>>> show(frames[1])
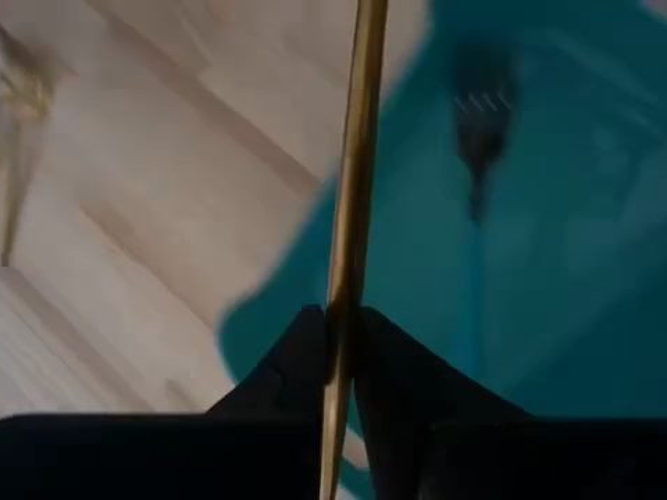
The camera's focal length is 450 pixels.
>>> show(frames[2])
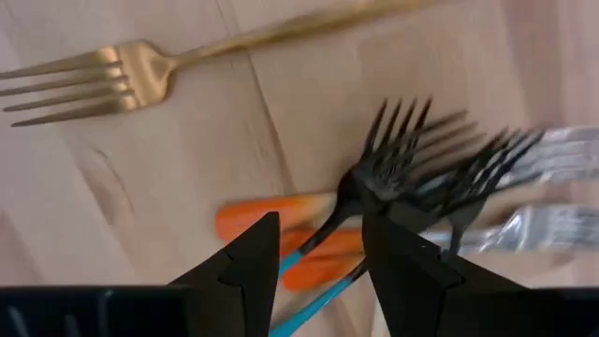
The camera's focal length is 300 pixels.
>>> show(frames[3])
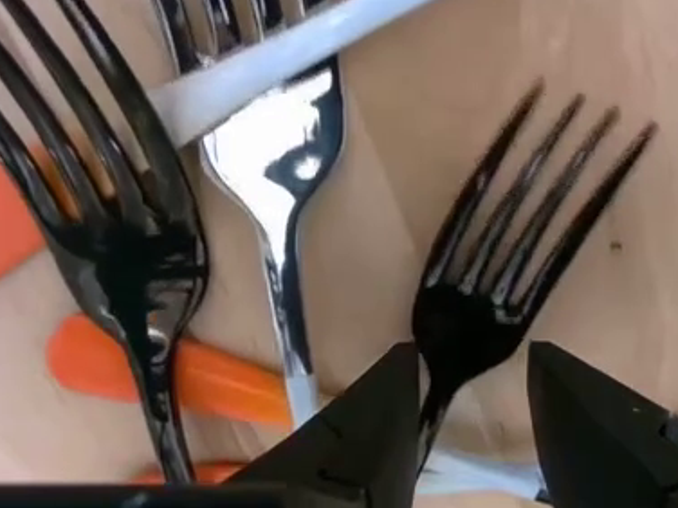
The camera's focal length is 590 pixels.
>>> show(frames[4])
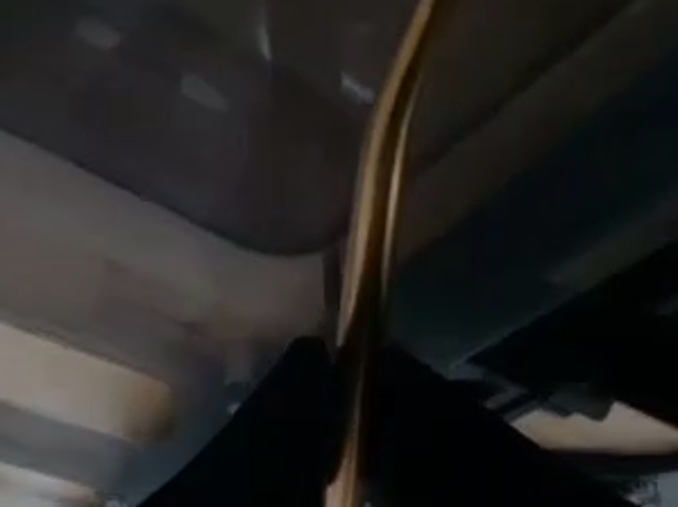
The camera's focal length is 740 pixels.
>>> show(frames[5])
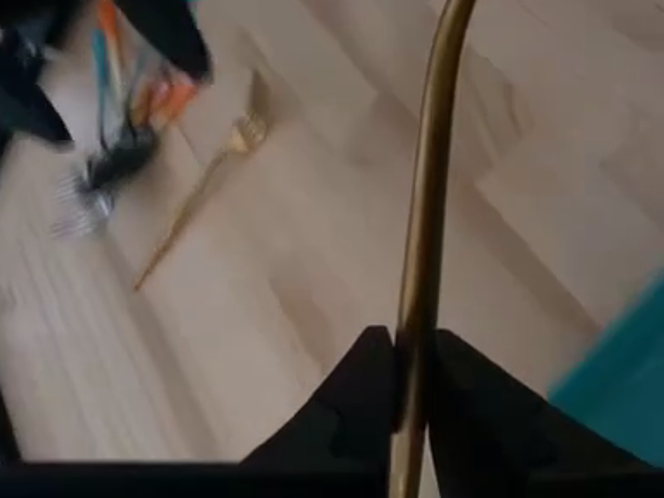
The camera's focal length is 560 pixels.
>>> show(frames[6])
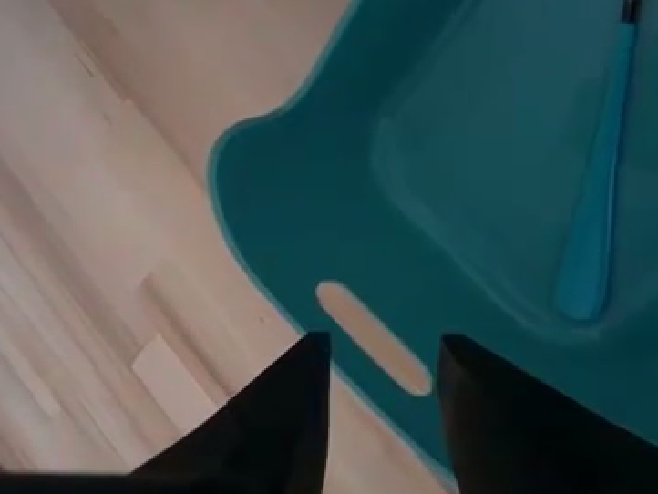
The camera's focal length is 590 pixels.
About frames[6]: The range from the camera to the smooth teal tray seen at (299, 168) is 196 mm.
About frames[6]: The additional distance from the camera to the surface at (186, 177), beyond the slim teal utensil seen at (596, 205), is 95 mm.
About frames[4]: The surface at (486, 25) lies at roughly 173 mm from the camera.
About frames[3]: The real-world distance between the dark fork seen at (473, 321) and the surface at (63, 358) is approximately 76 mm.
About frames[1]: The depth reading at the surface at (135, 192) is 304 mm.
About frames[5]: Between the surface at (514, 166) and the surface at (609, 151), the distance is 43 mm.
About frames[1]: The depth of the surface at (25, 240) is 369 mm.
